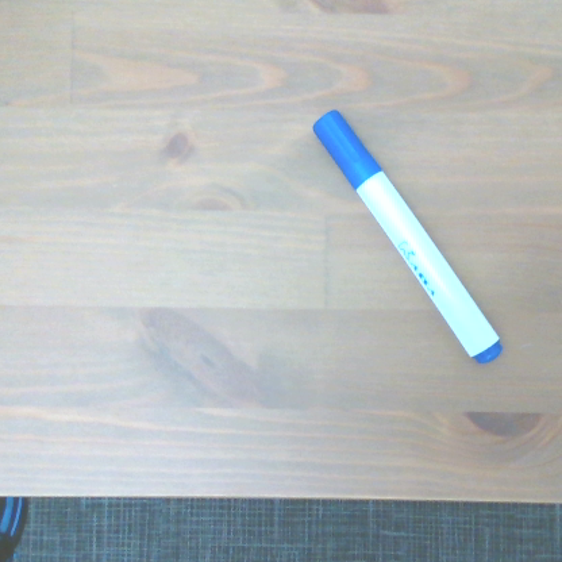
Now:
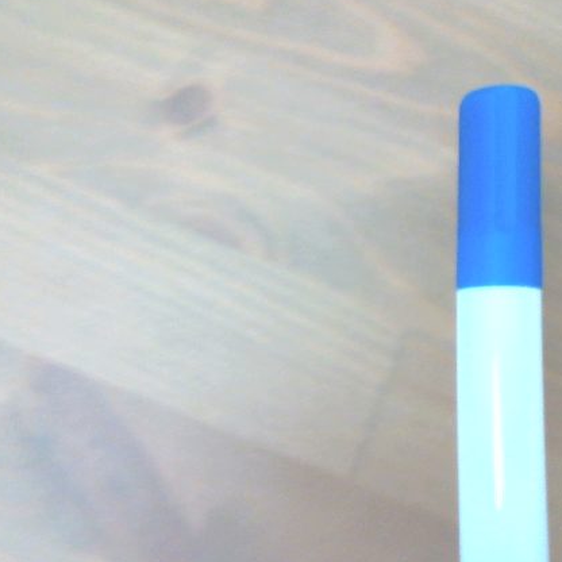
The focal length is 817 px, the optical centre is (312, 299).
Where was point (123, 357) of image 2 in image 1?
[186, 290]
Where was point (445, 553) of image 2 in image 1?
[394, 325]
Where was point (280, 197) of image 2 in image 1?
[234, 175]
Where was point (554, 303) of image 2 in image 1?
[394, 172]
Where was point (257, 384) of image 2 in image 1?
[261, 276]
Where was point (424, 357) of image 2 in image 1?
[342, 227]
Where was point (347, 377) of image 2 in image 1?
[307, 254]
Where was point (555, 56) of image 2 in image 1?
[346, 47]
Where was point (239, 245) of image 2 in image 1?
[223, 207]
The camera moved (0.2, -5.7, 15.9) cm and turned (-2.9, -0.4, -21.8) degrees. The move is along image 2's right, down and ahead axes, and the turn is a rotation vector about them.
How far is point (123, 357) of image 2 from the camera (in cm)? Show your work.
Match in image 1: (186, 290)
Lens distortion: small
With the camera's turn undone = (186, 290) rotated by (2.9, 0.4, 21.8) degrees = (211, 204)
Disparity in y = 204 − 357 = -153 px
Pixels from centre = 204 − 299 = -95 px
Depth = (focal length × move down − pixels from centre × move ahead) / disparity = (817 × (-5.7) − (-95) × 15.9) / (-153) = (-4656.9 − (-1510.5)) / (-153) = -3146.4 / (-153) = 20.6 cm
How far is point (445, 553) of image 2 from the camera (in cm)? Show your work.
Match in image 1: (394, 325)
Lens distortion: small
With the camera's turn undone = (394, 325) rotated by (2.9, 0.4, 21.8) degrees = (392, 314)
Disparity in y = 314 − 553 = -239 px
Pixels from centre = 314 − 299 = 15 px
Depth = (focal length × move down − pixels from centre × move ahead) / disparity = (817 × (-5.7) − 15 × 15.9) / (-239) = (-4656.9 − 238.5) / (-239) = -4895.4 / (-239) = 20.5 cm
